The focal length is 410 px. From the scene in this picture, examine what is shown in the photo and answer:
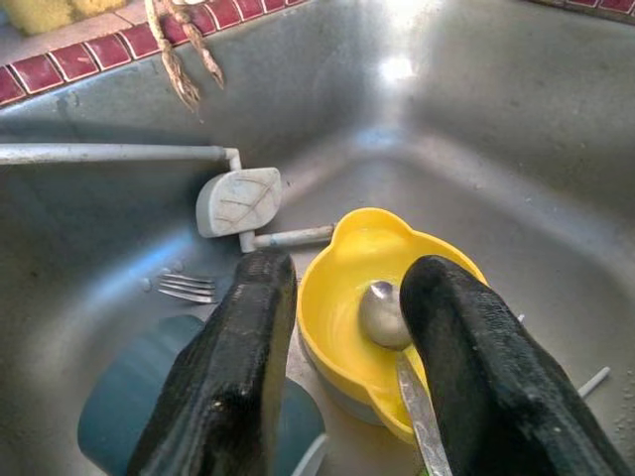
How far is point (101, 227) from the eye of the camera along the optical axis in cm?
26.4

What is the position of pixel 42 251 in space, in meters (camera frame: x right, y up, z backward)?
(-0.167, -0.010, -0.239)

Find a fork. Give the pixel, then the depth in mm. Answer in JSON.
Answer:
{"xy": [190, 288], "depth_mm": 295}

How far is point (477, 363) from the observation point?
64 millimetres

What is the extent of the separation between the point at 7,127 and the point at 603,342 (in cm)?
38.6

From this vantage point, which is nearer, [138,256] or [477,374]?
[477,374]

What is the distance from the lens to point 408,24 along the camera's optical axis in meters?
0.327

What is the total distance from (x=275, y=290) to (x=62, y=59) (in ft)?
0.741

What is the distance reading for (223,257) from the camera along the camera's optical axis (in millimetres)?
314

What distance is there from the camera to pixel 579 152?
29.5cm

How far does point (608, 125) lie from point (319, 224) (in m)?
0.223

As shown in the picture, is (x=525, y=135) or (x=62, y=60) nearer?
(x=62, y=60)

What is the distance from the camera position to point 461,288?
0.080 meters

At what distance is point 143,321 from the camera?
0.276 meters

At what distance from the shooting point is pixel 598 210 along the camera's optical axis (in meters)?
0.299

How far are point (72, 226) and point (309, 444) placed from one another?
193 millimetres

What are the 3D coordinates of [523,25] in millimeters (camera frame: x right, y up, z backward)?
(148, 151, -283)

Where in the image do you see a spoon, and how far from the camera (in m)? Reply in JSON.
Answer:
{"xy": [386, 317], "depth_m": 0.243}

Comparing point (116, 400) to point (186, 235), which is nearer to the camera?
point (116, 400)
